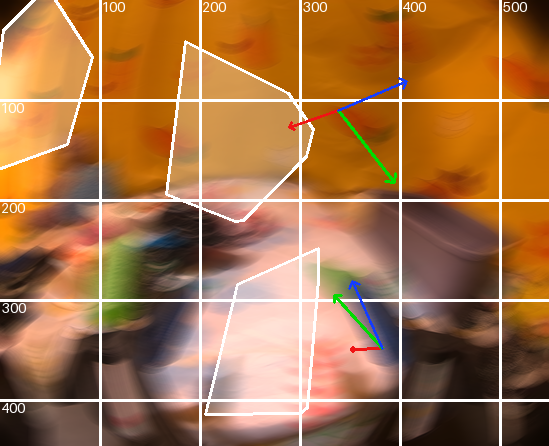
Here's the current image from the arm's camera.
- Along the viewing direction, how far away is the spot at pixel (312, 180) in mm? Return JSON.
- {"value_mm": 589}
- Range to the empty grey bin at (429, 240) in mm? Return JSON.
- {"value_mm": 188}
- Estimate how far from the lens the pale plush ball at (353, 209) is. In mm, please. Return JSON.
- {"value_mm": 494}
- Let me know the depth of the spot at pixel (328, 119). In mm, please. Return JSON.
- {"value_mm": 551}
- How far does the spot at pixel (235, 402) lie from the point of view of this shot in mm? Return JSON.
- {"value_mm": 116}
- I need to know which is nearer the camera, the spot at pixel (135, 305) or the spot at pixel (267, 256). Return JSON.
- {"value": "spot at pixel (135, 305)"}
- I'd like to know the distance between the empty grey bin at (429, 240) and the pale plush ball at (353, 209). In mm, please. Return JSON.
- {"value_mm": 312}
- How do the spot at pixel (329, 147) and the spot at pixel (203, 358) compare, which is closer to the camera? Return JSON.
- {"value": "spot at pixel (203, 358)"}
